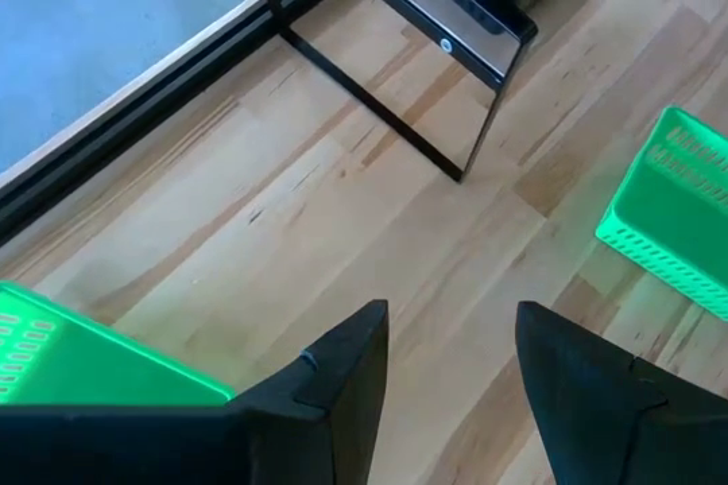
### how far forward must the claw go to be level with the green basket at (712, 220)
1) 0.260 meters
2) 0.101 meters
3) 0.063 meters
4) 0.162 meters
1

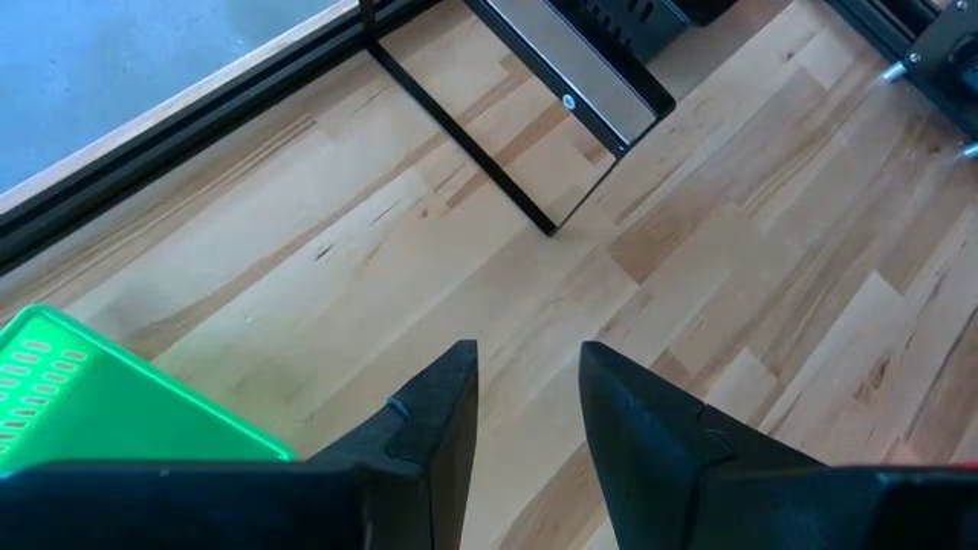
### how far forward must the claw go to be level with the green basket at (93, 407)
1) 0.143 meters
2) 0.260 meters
1

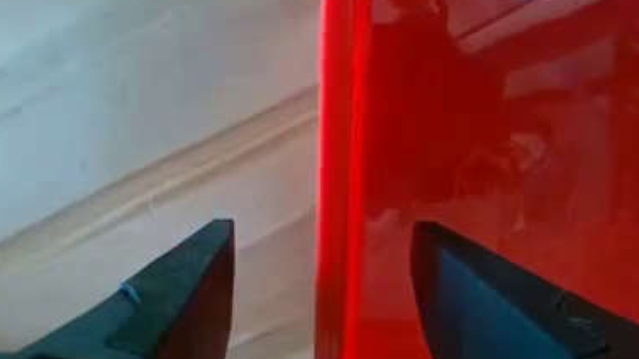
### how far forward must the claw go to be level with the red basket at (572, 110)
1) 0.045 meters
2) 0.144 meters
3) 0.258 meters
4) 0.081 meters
1

